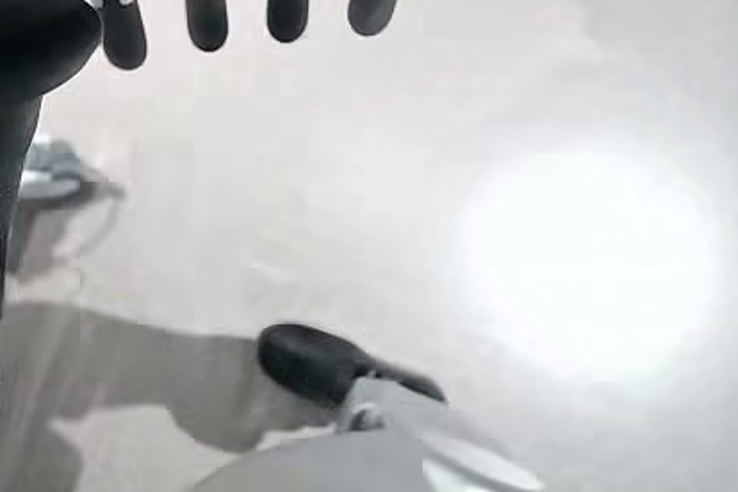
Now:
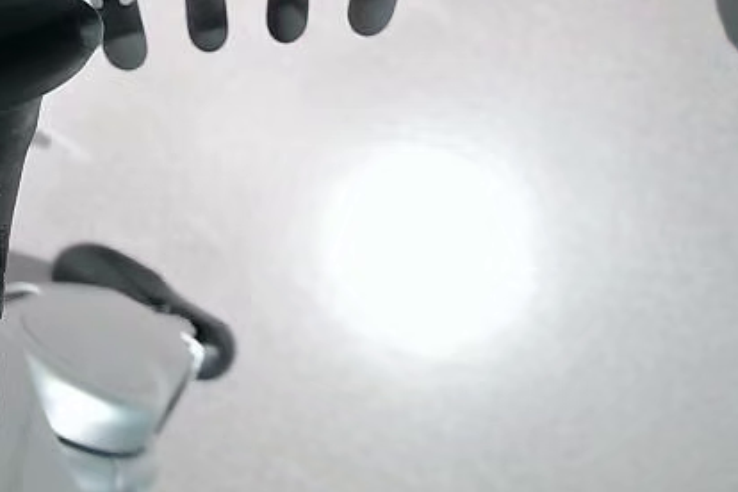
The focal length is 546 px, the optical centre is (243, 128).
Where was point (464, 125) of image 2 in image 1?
[636, 159]
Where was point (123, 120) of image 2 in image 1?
[297, 202]
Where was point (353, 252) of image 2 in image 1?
[543, 301]
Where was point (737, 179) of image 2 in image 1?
out of view
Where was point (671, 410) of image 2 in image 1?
out of view
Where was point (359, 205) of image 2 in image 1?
[539, 254]
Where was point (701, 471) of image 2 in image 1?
out of view
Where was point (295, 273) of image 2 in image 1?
[486, 328]
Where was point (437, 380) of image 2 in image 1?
[660, 424]
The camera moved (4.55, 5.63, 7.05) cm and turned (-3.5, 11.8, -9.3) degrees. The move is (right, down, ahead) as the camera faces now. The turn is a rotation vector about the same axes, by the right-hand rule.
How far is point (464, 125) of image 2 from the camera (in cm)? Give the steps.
In image 1: (636, 159)
Lens distortion: small
Corrected for the turn = (636, 159) rotated by (3.5, -11.8, 9.3) degrees = (478, 171)
Parallax in y = 171 − 125 = 46 px
Pixels from centre = 171 − 128 = 43 px
Depth = (focal length × move down − pixels from centre × move ahead) ÷ parallax = (546 × 5.63 − 43 × 7.05) ÷ 46 = (3073.98 − 303.15) ÷ 46 = 2770.83 ÷ 46 = 60.2 cm
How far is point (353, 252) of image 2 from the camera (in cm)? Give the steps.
In image 1: (543, 301)
Lens distortion: small
Corrected for the turn = (543, 301) rotated by (3.5, -11.8, 9.3) degrees = (381, 286)
Parallax in y = 286 − 252 = 34 px
Pixels from centre = 286 − 128 = 158 px
Depth = (focal length × move down − pixels from centre × move ahead) ÷ parallax = (546 × 5.63 − 158 × 7.05) ÷ 34 = (3073.98 − 1113.9) ÷ 34 = 1960.08 ÷ 34 = 57.6 cm
